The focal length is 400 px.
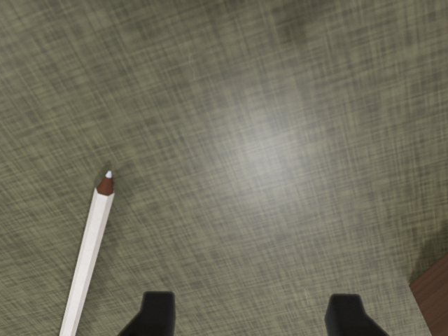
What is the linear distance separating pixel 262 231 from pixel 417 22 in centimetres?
11.7

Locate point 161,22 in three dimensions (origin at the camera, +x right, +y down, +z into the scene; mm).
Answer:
(-23, -54, 150)

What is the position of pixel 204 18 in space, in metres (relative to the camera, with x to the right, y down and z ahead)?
(-0.007, -0.055, 0.149)

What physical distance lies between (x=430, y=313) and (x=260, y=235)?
9.6 cm

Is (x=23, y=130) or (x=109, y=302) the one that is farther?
(x=109, y=302)

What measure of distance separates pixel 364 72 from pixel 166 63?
0.079m

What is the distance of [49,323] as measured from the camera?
9.80 inches

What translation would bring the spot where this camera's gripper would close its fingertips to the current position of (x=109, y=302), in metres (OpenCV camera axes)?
(-0.075, 0.040, 0.126)

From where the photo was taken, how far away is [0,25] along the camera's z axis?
15.2 centimetres

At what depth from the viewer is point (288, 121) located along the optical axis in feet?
0.562

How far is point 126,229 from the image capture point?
20.6 cm

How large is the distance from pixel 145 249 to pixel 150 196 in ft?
0.117

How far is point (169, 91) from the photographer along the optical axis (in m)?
0.165

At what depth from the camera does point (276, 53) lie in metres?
0.156

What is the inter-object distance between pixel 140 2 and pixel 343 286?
0.180m

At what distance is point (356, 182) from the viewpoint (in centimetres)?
18.8

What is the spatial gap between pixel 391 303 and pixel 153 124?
0.174 meters

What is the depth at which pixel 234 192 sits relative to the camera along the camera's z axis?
0.192 m

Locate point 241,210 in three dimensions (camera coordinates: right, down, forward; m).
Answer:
(0.009, 0.021, 0.198)

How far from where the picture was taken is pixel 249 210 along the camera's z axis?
7.81 inches

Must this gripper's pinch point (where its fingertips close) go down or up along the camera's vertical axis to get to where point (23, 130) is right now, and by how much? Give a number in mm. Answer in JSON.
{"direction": "up", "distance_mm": 54}
